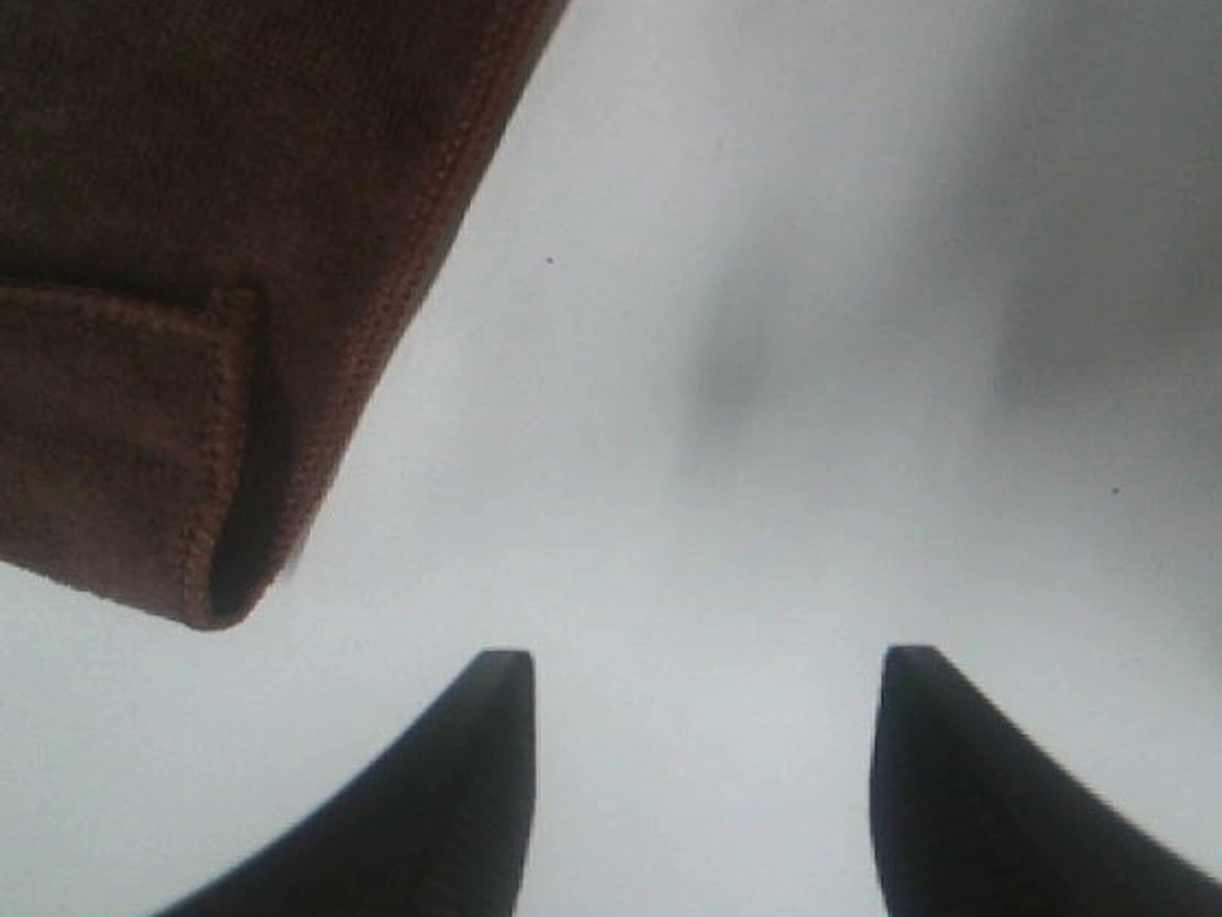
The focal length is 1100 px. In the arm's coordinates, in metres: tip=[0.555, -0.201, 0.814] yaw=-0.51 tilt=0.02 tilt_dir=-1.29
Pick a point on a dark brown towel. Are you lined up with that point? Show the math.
Dark brown towel: pixel (247, 139)
Going straight down, the gripper lands at: (689, 485)
Offset right in the picture ≈ -0.062 m
Offset up in the picture ≈ 0.055 m
Picture right, in the arm's axes = (cos(yaw), sin(yaw)) = (cos(-0.51), sin(-0.51)) = (0.873, -0.488)
Picture up, in the arm's axes = (-sin(yaw), cos(yaw)) = (0.488, 0.873)
Move = offset right × picture right + offset up × picture up = -0.062 × (0.873, -0.488) + 0.055 × (0.488, 0.873) = (-0.027, 0.078) m
New position = tip + move = (0.555, -0.201) + (-0.027, 0.078) = (0.528, -0.123) m
Distance to move = √((-0.027)² + 0.078²) = 0.083 m
Lined up (within 0.02 m)? 0.083 ≥ 0.02, so no
